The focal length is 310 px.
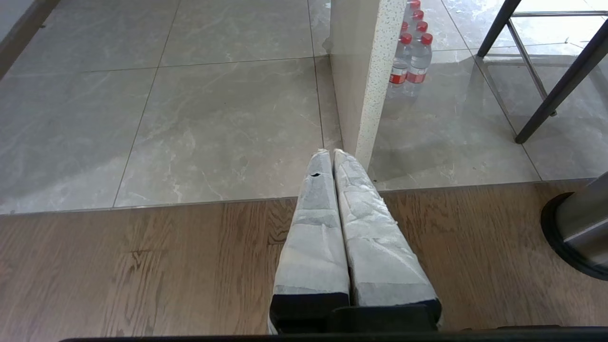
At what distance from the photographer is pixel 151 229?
82.8 cm

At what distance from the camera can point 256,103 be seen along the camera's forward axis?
3.544ft

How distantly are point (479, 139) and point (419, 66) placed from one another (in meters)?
0.298

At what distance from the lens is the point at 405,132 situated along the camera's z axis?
99.1cm

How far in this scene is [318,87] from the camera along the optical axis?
1.116 metres

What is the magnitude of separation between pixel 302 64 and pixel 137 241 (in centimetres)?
83.2

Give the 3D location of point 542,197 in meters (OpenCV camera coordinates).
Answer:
(0.664, 0.057, 0.855)

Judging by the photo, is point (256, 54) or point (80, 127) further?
point (256, 54)

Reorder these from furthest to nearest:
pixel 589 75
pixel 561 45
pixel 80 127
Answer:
pixel 561 45, pixel 589 75, pixel 80 127

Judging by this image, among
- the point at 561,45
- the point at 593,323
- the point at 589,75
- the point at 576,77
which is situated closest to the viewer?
the point at 593,323

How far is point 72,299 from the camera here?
29.04 inches

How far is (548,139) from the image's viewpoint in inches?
37.86

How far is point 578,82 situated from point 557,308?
542 millimetres

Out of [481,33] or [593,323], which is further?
[481,33]

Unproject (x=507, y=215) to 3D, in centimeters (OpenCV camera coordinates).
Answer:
(54.9, 10.5, 82.8)

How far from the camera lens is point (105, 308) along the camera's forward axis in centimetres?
72.5

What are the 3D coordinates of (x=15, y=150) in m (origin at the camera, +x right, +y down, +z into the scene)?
(-0.931, -0.085, 0.993)

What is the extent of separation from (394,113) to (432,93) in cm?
17.5

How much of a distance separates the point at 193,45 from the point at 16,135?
690 millimetres

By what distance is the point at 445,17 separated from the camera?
1338 millimetres

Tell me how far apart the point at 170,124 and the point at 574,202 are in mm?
1166

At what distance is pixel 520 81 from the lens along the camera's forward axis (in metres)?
1.106

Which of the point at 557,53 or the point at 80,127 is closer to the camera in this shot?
the point at 80,127
